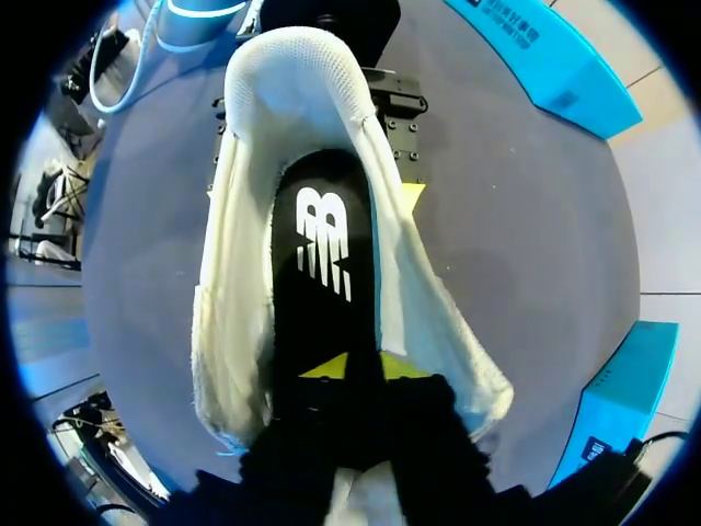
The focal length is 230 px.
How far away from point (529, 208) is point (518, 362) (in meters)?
0.15

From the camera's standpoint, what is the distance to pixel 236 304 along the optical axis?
77mm

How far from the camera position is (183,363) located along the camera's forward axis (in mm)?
136

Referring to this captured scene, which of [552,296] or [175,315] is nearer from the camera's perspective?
[175,315]

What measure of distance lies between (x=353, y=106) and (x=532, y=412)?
30.9cm

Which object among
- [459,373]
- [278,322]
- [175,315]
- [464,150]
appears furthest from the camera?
[464,150]

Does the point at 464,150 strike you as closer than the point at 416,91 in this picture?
No

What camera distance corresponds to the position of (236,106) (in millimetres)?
54

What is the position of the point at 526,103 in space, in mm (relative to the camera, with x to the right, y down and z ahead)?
(214, -222, 190)

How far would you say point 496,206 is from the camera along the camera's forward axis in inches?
6.78

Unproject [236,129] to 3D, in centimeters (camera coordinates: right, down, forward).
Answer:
(-4.6, -5.0, 6.1)

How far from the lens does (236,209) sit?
72 mm

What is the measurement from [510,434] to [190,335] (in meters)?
0.33

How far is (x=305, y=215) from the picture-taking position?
10.9 cm

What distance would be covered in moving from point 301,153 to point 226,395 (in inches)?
4.43

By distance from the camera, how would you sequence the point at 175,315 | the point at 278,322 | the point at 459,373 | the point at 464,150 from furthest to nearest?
the point at 464,150
the point at 175,315
the point at 278,322
the point at 459,373

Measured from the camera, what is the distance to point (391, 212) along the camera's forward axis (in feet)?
0.26

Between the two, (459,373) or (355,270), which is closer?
(459,373)

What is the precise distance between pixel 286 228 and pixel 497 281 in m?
0.16

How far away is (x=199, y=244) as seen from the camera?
0.469ft

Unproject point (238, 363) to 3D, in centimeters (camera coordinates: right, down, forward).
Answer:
(-4.8, 3.5, 7.2)

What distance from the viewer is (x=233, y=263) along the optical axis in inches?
2.95

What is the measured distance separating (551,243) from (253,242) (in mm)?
256
